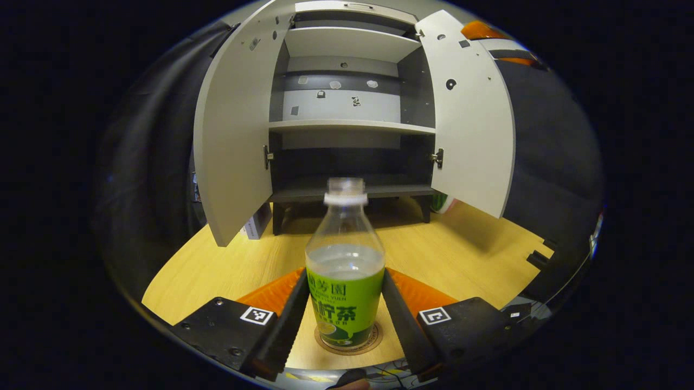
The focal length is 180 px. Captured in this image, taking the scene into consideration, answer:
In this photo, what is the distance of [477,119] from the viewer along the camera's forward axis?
0.255 m

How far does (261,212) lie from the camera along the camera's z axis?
43.9 centimetres

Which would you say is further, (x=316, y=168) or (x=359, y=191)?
(x=316, y=168)

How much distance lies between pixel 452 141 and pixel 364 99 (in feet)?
1.360

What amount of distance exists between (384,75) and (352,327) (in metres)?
0.861

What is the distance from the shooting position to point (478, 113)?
0.246 m

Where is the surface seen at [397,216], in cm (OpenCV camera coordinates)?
(16.7, 6.8, 54.9)

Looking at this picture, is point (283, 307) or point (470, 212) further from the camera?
point (470, 212)

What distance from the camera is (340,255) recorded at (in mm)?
106

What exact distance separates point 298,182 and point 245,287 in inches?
14.50

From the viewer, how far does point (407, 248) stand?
0.387 m

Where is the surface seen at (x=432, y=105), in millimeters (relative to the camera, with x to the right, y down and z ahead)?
(261, -318, 404)

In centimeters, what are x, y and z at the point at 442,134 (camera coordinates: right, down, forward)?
(25.9, -19.4, 38.5)

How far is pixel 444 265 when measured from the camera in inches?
12.32

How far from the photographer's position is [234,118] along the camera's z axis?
187mm

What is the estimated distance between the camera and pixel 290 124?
13.83 inches

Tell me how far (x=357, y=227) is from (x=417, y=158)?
19.87 inches

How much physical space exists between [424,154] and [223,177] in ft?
1.701

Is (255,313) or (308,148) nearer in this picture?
(255,313)

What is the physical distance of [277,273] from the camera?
0.296m

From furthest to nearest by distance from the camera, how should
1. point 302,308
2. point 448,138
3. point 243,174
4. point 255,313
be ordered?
point 448,138 → point 243,174 → point 302,308 → point 255,313

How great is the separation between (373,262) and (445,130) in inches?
17.26

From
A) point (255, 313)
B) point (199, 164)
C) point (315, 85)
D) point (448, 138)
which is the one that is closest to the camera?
point (255, 313)
